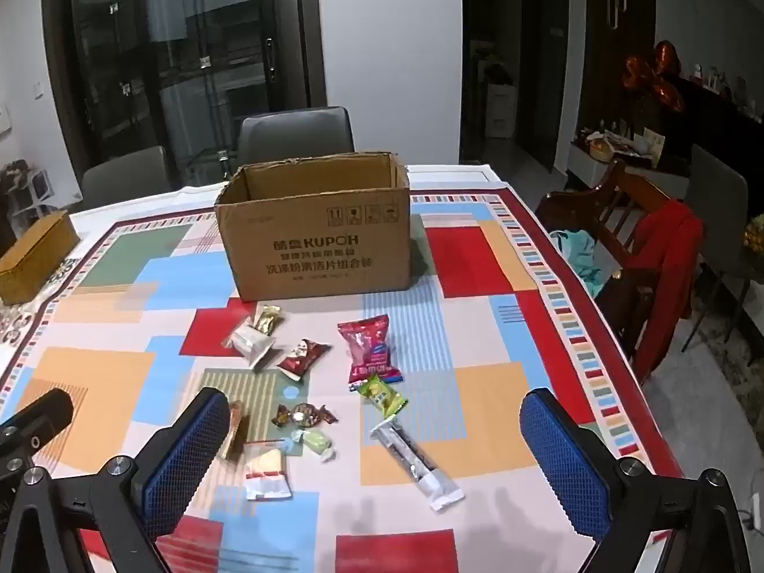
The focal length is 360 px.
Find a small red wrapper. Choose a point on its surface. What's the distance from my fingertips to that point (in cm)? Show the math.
Where the fingertips would meet: pixel (378, 382), depth ≈ 12.9 cm
Small red wrapper: pixel (364, 336), depth ≈ 37.8 cm
Forward = object depth − fingertip depth = 37.8 − 12.9 = 24.9 cm
Right of the fingertips ≈ -1.2 cm
Down from the fingertips ≈ 1.9 cm
Straight-line distance = √(forward² + right² + down²) = √(24.9² + (-1.2)² + 1.9²) = 25.0 cm
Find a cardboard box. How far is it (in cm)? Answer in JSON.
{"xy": [304, 227], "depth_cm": 40.7}
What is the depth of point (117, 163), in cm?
88.8
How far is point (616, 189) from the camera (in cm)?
77.0
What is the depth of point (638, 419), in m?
0.294
